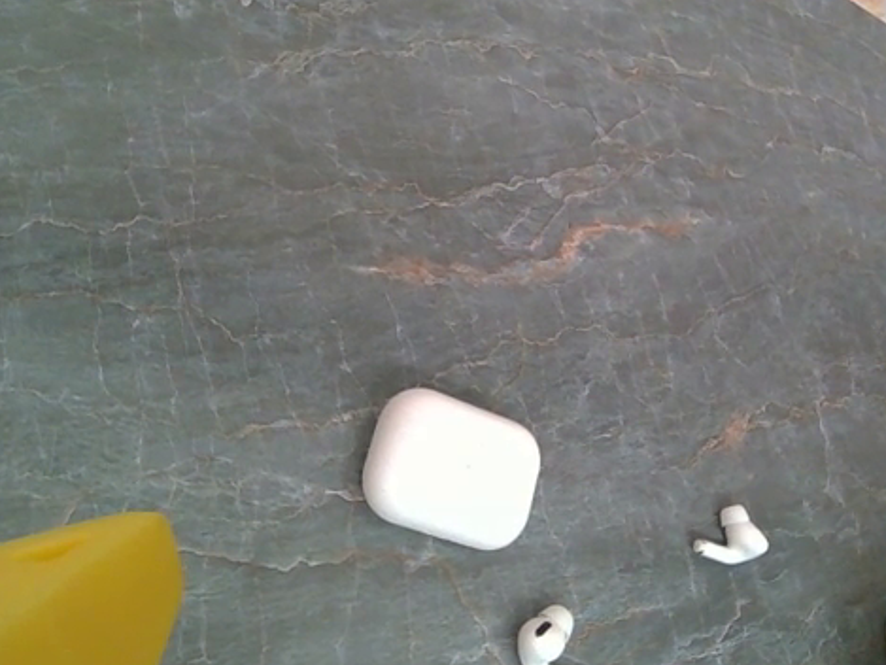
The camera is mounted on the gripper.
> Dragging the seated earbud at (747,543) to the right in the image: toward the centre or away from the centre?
Away from the centre.
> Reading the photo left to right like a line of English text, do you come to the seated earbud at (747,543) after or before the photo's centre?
After.
